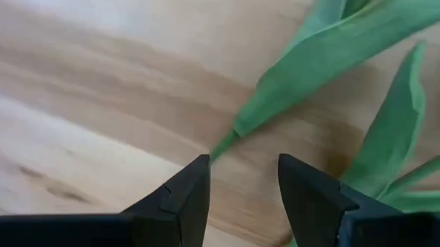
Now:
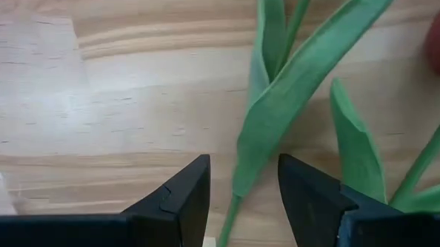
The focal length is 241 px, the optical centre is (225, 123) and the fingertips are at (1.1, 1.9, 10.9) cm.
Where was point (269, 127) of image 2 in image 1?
[313, 70]
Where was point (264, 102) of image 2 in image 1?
[323, 38]
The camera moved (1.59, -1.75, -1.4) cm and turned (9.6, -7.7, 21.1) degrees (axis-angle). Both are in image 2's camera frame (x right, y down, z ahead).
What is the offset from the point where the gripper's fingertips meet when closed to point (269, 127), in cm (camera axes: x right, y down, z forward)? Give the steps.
Same point in image 1: (313, 70)
Lens distortion: small
Without the rotation = (313, 70) rotated by (-9.6, 7.7, -21.1) degrees = (329, 74)
Parallax in x = 329 - 269 = 60 px
Pixels from centre = 329 - 225 = 104 px
Depth = (focal length · move right - pixels from centre · move ahead) / parallax = (241 · 1.59 - 104 · (-1.4)) / 60 = (383.19 - (-145.6)) / 60 = 528.79 / 60 = 8.8 cm
Right of the camera = (x - centre x) · depth / focal length = (269 - 225) · 8.8 / 241 = 1.6 cm
Down from the camera = (y - centre y) · depth / focal length = (127 - 123) · 8.8 / 241 = 0.1 cm
From the fingertips = (right, down, depth) - fingertips = (1.6, 0.1, 8.8) - (1.1, 1.9, 10.9) = (0.5, -1.8, -2.1) cm
Between the fingers? no
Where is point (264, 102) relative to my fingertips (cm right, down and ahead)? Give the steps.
Same point in image 1: (323, 38)
Lens distortion: small
Without the rotation = (323, 38) rotated by (-9.6, 7.7, -21.1) degrees = (325, 42)
Parallax in x = 325 - 264 = 61 px
Pixels from centre = 325 - 225 = 100 px
Depth = (focal length · move right - pixels from centre · move ahead) / parallax = (241 · 1.59 - 100 · (-1.4)) / 61 = (383.19 - (-140)) / 61 = 523.19 / 61 = 8.6 cm
Right of the camera = (x - centre x) · depth / focal length = (264 - 225) · 8.6 / 241 = 1.4 cm
Down from the camera = (y - centre y) · depth / focal length = (102 - 123) · 8.6 / 241 = -0.7 cm
From the fingertips = (right, down, depth) - fingertips = (1.4, -0.7, 8.6) - (1.1, 1.9, 10.9) = (0.3, -2.6, -2.3) cm
Between the fingers? no
